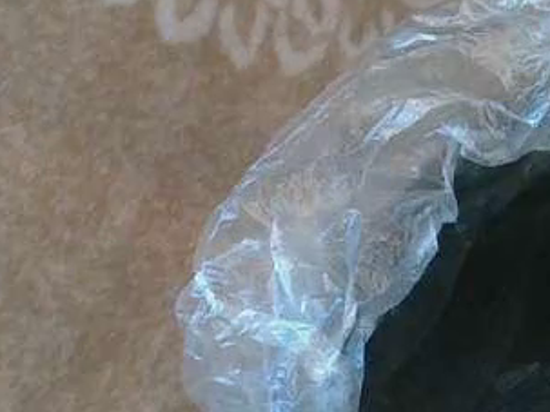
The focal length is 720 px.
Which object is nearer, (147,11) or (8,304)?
(8,304)

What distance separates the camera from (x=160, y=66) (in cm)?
49.7

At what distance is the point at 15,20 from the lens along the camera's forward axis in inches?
18.92

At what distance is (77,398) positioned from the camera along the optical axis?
406mm

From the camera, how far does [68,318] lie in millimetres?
421

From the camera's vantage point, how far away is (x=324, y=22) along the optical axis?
54.6 centimetres

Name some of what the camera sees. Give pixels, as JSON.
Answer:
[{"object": "clear bag", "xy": [387, 182]}]

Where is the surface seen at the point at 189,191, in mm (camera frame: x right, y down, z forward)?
(-56, -9, 471)

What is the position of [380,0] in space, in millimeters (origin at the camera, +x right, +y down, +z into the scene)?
(79, -154, 567)

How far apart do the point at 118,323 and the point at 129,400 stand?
47 millimetres

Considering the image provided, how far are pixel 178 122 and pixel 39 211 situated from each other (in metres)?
0.111

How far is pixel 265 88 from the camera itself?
0.513 meters

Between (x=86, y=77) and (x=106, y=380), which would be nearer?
(x=106, y=380)

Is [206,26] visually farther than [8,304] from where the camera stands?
Yes

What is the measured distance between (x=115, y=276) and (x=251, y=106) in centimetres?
15.4

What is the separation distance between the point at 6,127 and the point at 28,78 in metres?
0.038

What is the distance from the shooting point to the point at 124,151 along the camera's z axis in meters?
0.468

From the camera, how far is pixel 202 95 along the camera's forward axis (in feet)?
1.634
